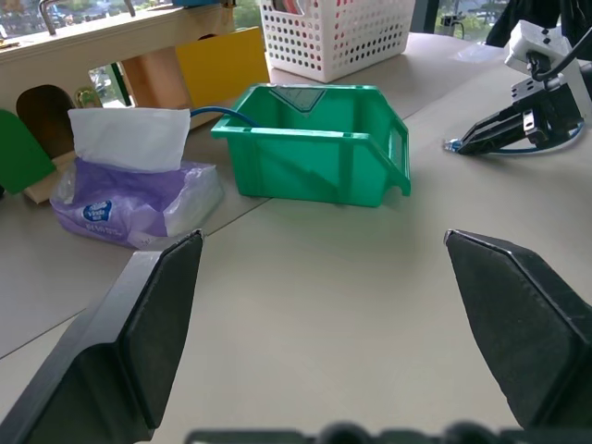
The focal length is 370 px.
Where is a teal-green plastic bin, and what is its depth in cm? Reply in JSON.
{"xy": [329, 143], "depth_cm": 30.4}
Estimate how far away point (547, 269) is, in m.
0.07
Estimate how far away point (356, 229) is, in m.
0.31
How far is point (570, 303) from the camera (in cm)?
6.6
